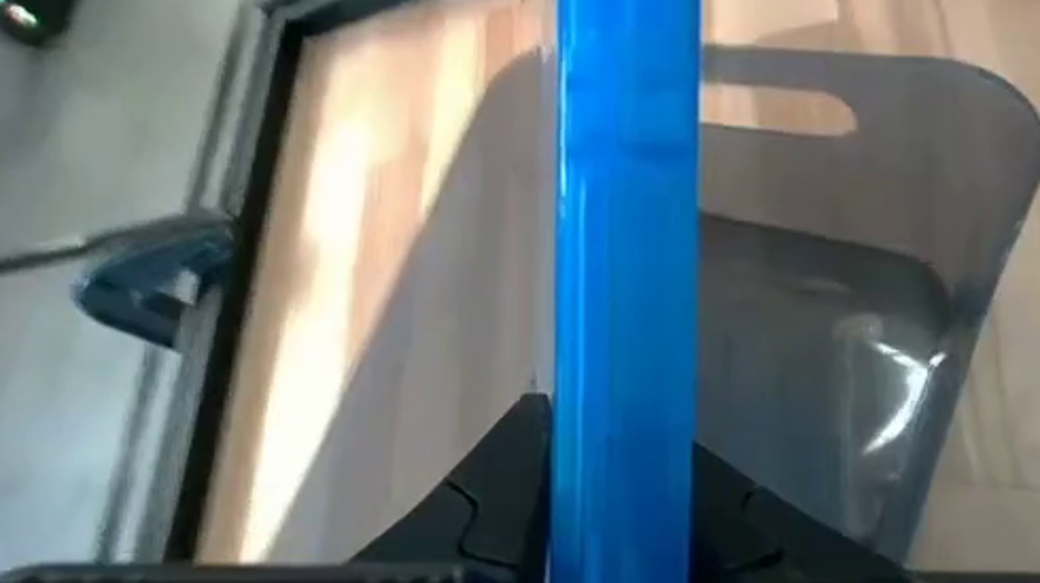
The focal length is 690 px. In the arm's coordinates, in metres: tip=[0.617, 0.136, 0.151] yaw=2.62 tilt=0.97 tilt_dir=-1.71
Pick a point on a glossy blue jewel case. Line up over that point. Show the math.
Glossy blue jewel case: pixel (627, 244)
Where the gripper would land: (754, 558)
Gap right in the picture ≈ 0.024 m (as if seen from straight overhead; perspective puts the point's pixel left of the landing spot)
Gap up in the picture ≈ 0.000 m
Picture right, in the arm's axes = (cos(yaw), sin(yaw)) = (cos(2.62), sin(2.62)) = (-0.867, 0.498)
Picture up, in the arm's axes = (-sin(yaw), cos(yaw)) = (-0.498, -0.867)
Move = gap right × picture right + gap up × picture up = 0.024 × (-0.867, 0.498) + 0.000 × (-0.498, -0.867) = (-0.021, 0.012) m
Target = tip + move = (0.617, 0.136) + (-0.021, 0.012) = (0.596, 0.148) m
Length of the move = √((-0.021)² + 0.012²) = 0.024 m
Already lined up (within 0.02 m)? 0.024 ≥ 0.02, so no
